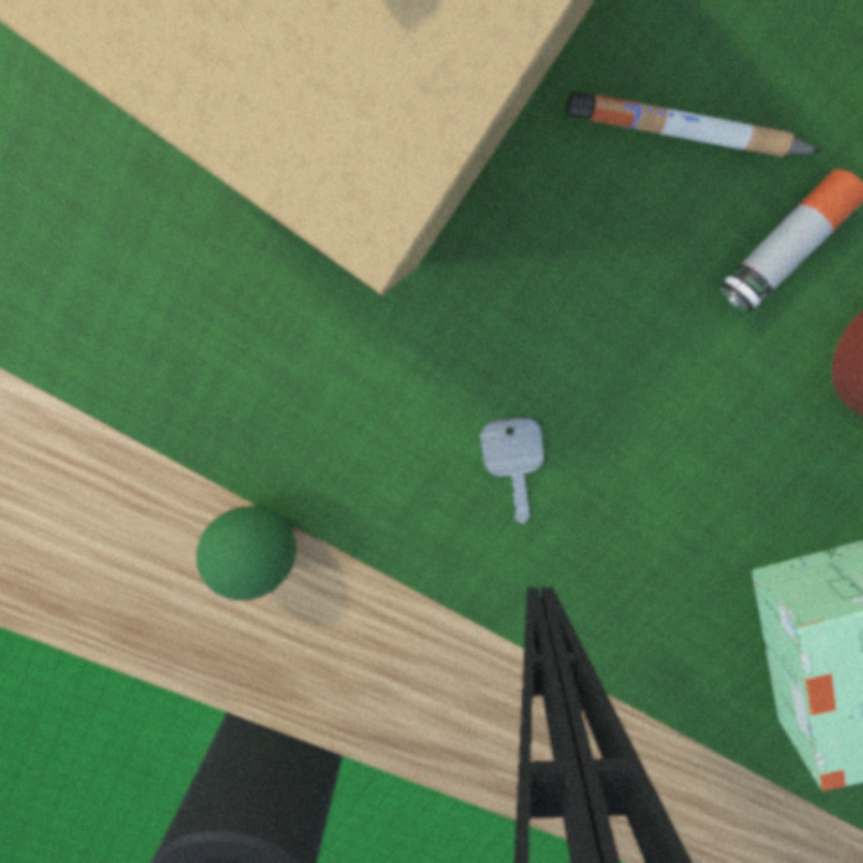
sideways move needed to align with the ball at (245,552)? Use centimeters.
10.4 centimeters to the left

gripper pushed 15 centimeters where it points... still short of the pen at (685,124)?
no

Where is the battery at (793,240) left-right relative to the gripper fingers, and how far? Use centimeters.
9.1 centimeters to the right

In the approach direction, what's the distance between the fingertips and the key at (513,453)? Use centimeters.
about 8.0 centimeters

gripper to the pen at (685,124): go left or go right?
right

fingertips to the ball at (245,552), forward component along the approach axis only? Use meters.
about 0.052 meters

